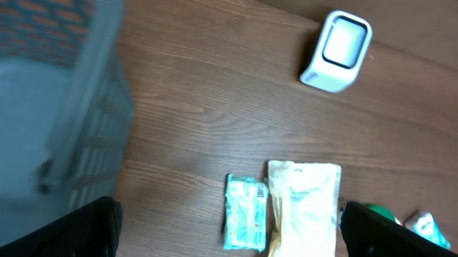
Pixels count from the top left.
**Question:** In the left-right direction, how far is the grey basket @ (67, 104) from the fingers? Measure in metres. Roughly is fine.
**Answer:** left: 0.09 metres

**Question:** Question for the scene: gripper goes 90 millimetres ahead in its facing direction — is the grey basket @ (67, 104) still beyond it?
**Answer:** no

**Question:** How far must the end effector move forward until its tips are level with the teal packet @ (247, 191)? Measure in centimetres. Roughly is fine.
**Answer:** about 24 centimetres

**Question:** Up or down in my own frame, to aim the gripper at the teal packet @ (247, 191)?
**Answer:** down

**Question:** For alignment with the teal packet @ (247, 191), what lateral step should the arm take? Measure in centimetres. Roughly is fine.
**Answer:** right: 3 centimetres

